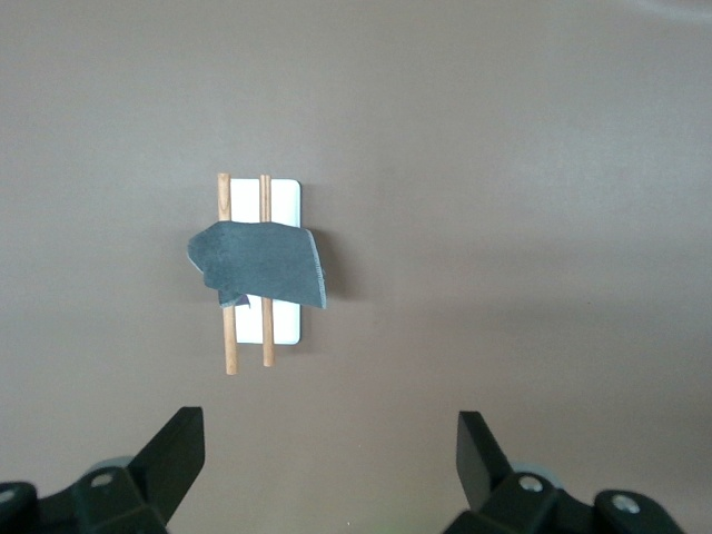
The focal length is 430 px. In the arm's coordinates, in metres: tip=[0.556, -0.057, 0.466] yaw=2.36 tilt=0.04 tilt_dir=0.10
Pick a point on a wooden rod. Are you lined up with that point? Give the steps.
Wooden rod: at (224, 178)
Where the gripper would land: (360, 277)
Offset right in the image ≈ -0.152 m
Offset up in the image ≈ 0.133 m
Image right, in the arm's axes = (cos(yaw), sin(yaw)) = (cos(2.36), sin(2.36)) = (-0.710, 0.704)
Image up, in the arm's axes = (-sin(yaw), cos(yaw)) = (-0.704, -0.710)
Move = offset right * image right + offset up * image up = -0.152 * (-0.710, 0.704) + 0.133 * (-0.704, -0.710) = (0.014, -0.201) m
New position = tip + move = (0.556, -0.057) + (0.014, -0.201) = (0.570, -0.258) m
Distance to move = sqrt(0.014^2 + (-0.201)^2) = 0.201 m
Lined up (within 0.02 m)? 0.201 >= 0.02, so no
